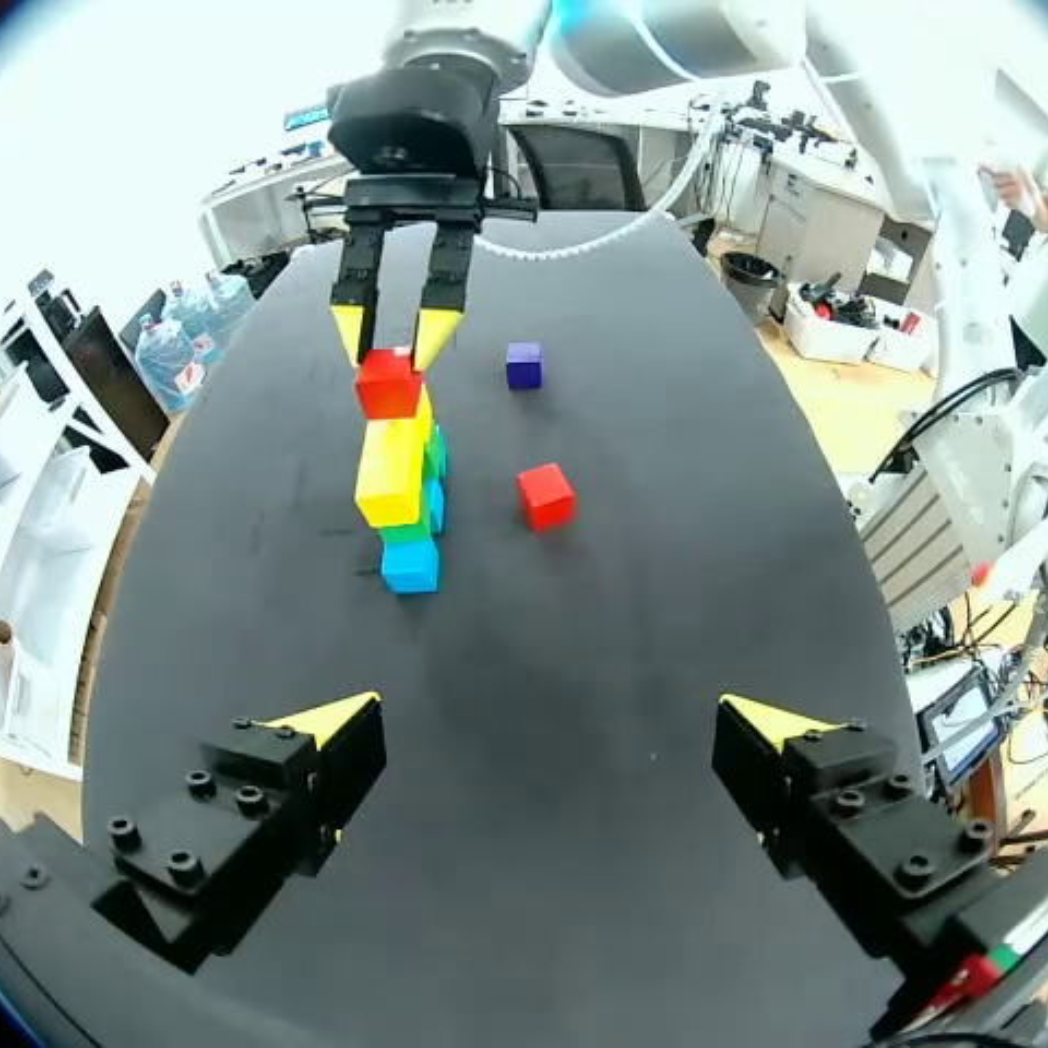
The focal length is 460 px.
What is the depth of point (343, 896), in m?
0.192
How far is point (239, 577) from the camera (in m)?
0.306
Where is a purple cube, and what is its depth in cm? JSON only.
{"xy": [522, 354], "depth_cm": 38.5}
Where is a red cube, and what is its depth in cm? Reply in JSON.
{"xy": [549, 501], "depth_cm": 30.3}
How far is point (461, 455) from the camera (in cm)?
36.4
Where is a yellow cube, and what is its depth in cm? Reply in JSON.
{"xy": [391, 448], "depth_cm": 25.0}
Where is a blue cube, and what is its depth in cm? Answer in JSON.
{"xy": [407, 562], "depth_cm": 27.9}
